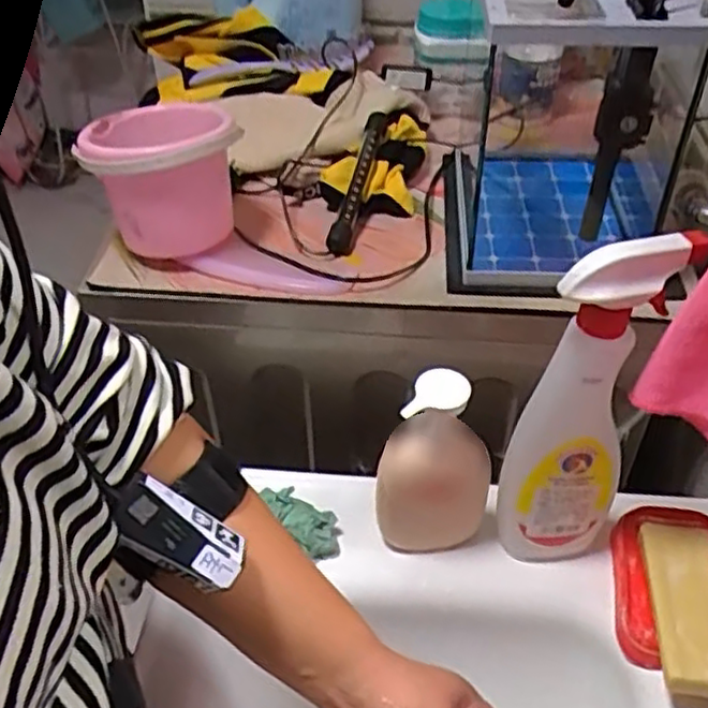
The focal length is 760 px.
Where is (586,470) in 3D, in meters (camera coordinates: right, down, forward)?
(0.167, 0.084, 0.545)

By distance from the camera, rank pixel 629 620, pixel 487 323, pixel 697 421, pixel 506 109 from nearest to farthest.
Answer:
pixel 697 421 → pixel 629 620 → pixel 487 323 → pixel 506 109

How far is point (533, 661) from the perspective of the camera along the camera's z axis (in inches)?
23.09

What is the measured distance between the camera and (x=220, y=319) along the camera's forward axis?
0.69 m

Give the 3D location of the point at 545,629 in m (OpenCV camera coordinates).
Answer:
(0.150, 0.216, 0.593)

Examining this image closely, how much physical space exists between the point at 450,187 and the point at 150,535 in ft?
1.80

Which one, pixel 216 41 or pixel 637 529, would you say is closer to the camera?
pixel 637 529

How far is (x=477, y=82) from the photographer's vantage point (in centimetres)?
84.9

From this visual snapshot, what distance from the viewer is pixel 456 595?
612mm

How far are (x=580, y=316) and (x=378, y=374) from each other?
28.5 centimetres

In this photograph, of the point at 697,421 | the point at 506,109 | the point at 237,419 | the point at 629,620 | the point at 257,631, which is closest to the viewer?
the point at 257,631

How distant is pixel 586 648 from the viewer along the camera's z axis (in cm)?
58.1

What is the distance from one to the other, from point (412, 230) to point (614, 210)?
0.21 m

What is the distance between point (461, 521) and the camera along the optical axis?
0.58 meters

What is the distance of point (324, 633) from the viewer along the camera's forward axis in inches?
16.88

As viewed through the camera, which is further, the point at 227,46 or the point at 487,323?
the point at 227,46

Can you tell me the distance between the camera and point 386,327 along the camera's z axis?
67.5 cm

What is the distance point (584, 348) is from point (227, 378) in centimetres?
37.3

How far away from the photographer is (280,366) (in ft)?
2.37

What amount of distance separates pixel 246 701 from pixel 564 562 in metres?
0.28

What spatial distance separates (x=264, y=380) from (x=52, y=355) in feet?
1.23

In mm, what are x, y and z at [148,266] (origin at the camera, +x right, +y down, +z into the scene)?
(-192, -82, 706)

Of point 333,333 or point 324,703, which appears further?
point 333,333
